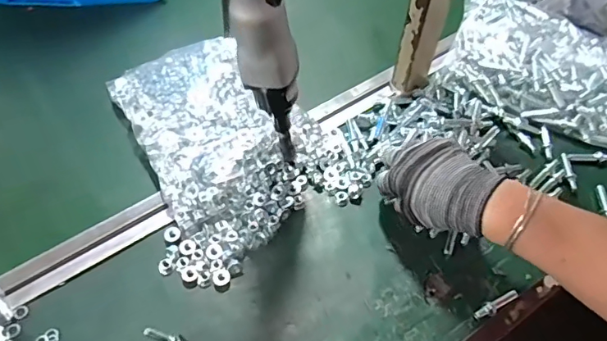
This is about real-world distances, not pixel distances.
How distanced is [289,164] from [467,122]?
21.8cm

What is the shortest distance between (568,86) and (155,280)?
0.52 metres

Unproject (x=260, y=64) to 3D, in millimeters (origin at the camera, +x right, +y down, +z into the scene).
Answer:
(-36, -89, 399)

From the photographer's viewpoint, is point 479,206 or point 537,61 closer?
point 479,206

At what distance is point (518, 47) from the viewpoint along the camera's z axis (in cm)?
60.3

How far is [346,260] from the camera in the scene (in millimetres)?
496

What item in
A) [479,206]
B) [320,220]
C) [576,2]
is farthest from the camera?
[576,2]

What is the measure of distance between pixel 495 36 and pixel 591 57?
0.12 meters

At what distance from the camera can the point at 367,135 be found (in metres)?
0.57

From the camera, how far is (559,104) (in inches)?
22.50

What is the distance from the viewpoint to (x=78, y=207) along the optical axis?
1.750 feet

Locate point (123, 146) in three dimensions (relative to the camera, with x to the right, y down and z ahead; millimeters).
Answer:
(-218, -29, 577)

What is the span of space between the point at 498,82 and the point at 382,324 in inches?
13.08

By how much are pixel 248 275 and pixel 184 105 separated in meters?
0.22

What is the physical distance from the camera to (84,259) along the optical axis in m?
0.50

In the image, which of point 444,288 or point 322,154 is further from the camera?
point 322,154

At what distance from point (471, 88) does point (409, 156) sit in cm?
20.2

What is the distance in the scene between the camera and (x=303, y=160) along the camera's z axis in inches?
21.33

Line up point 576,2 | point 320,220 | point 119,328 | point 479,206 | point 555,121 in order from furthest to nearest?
1. point 576,2
2. point 555,121
3. point 320,220
4. point 119,328
5. point 479,206

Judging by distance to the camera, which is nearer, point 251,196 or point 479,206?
point 479,206

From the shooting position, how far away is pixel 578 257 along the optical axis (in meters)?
0.38

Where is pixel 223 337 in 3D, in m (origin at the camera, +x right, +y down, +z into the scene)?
(-0.076, 0.159, 0.453)

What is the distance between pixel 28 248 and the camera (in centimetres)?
49.8
